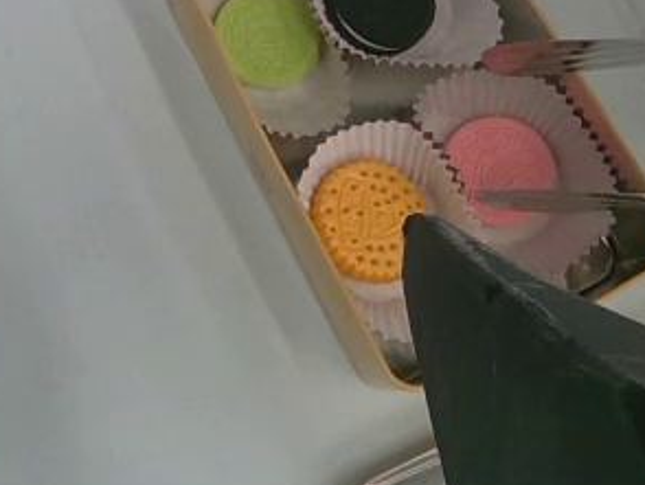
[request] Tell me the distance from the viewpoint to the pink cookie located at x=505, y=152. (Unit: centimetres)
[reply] 35 centimetres
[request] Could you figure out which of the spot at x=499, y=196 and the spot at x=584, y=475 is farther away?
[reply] the spot at x=499, y=196
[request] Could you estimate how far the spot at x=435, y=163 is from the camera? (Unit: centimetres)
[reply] 34 centimetres
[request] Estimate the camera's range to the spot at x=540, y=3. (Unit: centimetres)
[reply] 38 centimetres
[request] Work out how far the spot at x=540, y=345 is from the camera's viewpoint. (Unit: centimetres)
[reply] 10 centimetres
